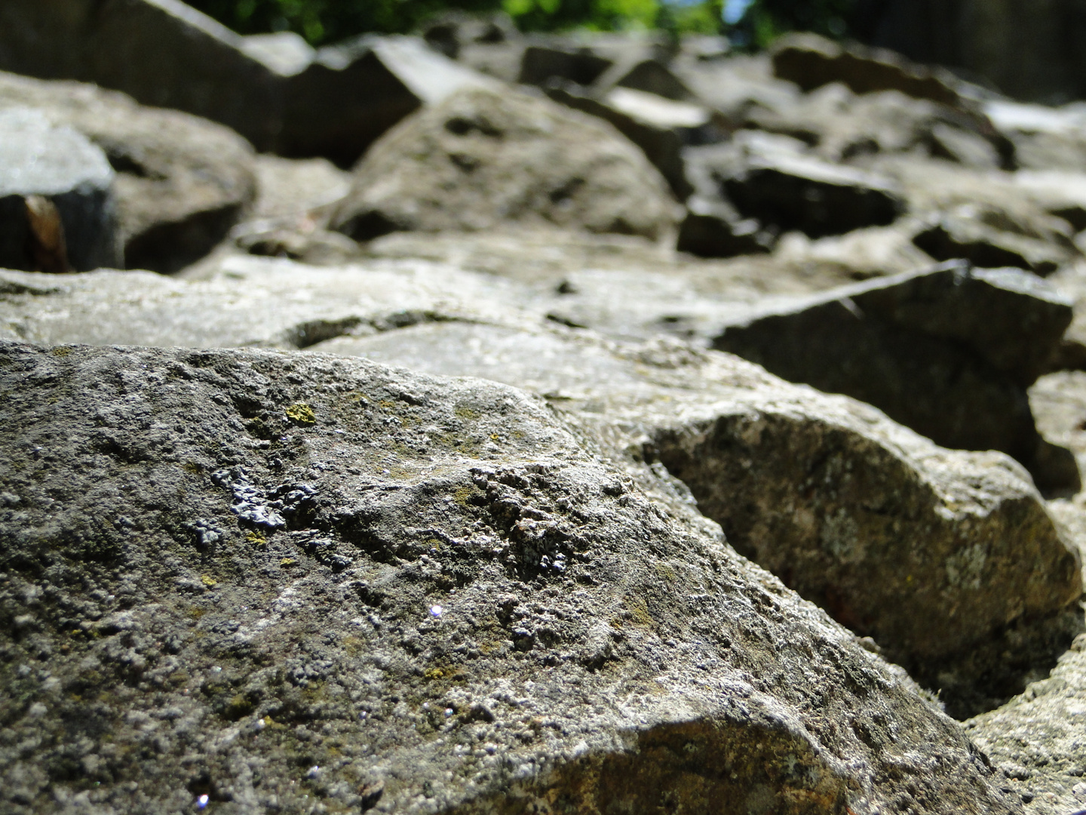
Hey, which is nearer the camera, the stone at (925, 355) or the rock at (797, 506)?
The nearer one is the rock.
